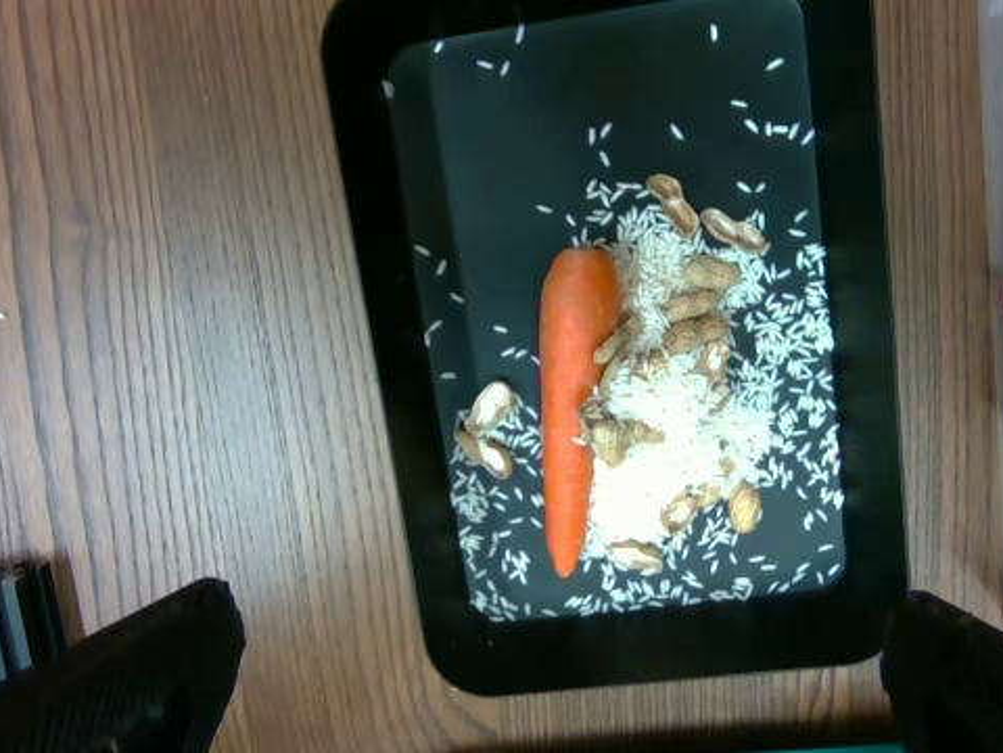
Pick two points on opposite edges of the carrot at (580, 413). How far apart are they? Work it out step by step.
Actual span ≈ 12.8 cm
Endpoints: (580, 247), (580, 557)
Span in the image = 557 - 247 = 310 px
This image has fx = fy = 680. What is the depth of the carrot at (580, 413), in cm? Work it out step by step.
Distance = focal length × actual span / span in the image = 680 × 12.8 / 310 = 28.1 cm
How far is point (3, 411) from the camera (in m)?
0.304
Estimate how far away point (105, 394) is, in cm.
30.0
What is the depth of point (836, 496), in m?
0.287
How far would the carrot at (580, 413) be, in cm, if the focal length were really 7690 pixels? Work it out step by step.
Distance = focal length × actual span / span in the image = 7690 × 12.8 / 310 = 317.5 cm
